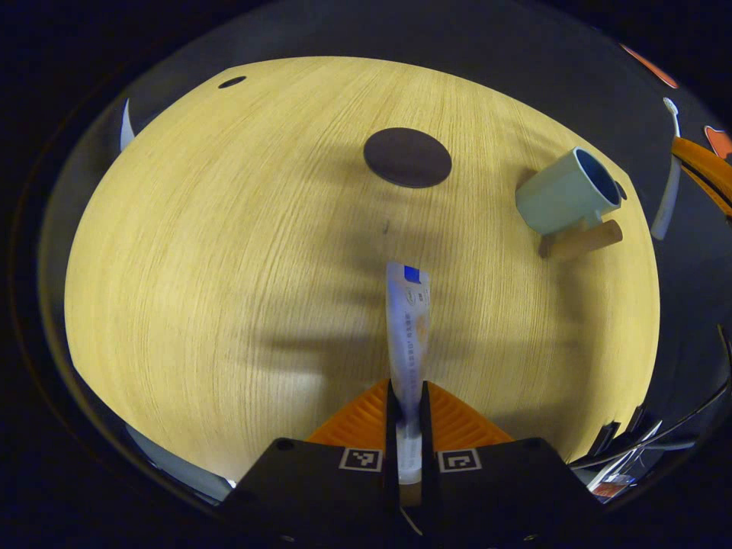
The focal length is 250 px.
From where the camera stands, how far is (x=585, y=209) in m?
0.15

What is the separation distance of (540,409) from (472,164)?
1.042 feet

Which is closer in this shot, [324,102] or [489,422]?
[489,422]

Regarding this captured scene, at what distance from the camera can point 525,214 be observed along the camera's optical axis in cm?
21.5

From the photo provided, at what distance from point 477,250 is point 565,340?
0.509 ft

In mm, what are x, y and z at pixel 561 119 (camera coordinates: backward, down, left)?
(-322, -442, -442)

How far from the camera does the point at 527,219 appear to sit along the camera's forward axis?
216 millimetres

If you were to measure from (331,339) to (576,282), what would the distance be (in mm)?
277

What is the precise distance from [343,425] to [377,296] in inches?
4.33

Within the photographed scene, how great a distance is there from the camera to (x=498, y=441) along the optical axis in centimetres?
6.5

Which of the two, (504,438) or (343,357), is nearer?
(504,438)

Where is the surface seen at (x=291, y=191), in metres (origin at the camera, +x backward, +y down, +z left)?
(-0.198, -0.082, 0.068)

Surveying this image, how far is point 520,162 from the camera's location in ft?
0.80

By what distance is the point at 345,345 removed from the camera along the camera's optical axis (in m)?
0.17

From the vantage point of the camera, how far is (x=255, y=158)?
8.02 inches

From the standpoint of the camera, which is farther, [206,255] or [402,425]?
[206,255]

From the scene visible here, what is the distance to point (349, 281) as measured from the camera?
7.22 inches

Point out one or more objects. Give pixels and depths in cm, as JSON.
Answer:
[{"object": "wooden desktop", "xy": [224, 267], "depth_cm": 17.6}]
